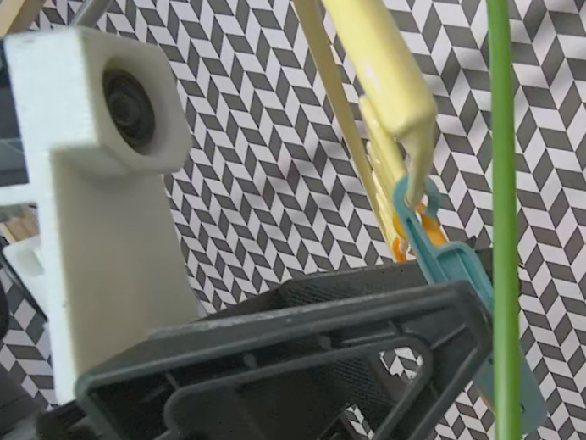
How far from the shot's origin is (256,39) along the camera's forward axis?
709 mm

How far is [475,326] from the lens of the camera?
0.118 metres

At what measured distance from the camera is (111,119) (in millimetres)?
172

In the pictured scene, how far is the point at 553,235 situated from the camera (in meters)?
0.542

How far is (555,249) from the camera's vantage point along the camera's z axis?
54.3 cm

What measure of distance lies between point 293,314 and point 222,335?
18mm

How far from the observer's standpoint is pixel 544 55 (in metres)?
0.508

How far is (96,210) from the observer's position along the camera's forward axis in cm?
17.2

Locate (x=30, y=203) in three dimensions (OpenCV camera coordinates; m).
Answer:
(-0.061, -0.001, 0.173)

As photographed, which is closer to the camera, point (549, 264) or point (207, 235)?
point (549, 264)

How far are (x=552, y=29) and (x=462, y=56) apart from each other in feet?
0.305

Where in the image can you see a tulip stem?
(503, 248)

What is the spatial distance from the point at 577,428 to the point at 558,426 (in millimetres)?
24

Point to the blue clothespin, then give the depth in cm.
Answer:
(443, 258), 13.6 cm

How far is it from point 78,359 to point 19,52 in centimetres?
6.9

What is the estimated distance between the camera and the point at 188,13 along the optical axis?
76.8 cm

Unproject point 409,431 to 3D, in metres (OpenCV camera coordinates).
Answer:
(0.026, 0.045, 0.124)
